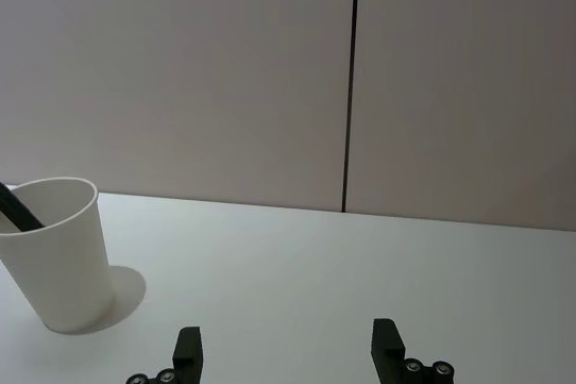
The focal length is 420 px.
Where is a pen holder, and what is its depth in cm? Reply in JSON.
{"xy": [56, 263], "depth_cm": 31.6}
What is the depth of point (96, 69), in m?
0.47
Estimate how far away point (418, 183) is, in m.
0.47
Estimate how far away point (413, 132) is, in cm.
44.4
